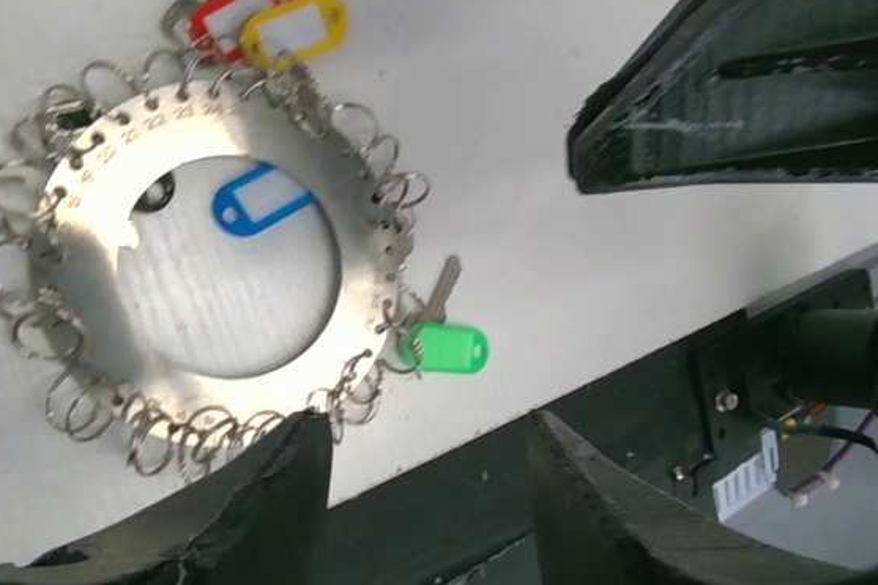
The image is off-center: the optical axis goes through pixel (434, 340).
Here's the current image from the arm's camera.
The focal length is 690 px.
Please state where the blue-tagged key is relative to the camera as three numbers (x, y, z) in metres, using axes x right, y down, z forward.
(-0.067, -0.055, 0.277)

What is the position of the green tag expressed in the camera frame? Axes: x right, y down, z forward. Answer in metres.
(0.011, 0.004, 0.320)

